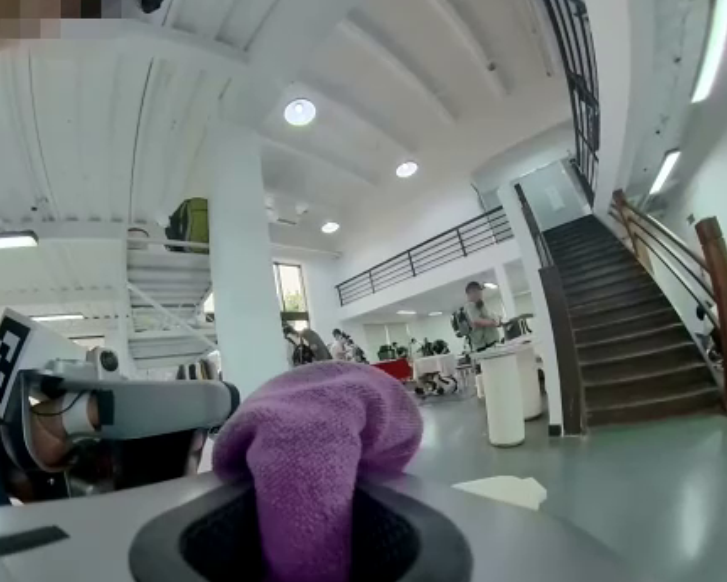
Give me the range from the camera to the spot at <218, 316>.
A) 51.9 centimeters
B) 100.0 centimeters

B) 100.0 centimeters

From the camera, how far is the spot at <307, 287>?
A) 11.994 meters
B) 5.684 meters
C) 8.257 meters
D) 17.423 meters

C) 8.257 meters

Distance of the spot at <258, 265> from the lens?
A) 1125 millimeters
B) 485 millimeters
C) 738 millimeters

A) 1125 millimeters

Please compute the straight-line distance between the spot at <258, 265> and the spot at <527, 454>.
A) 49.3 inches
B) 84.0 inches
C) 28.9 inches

B) 84.0 inches

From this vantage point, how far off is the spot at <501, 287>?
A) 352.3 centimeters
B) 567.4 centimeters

B) 567.4 centimeters

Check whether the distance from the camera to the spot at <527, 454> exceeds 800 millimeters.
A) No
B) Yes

B) Yes

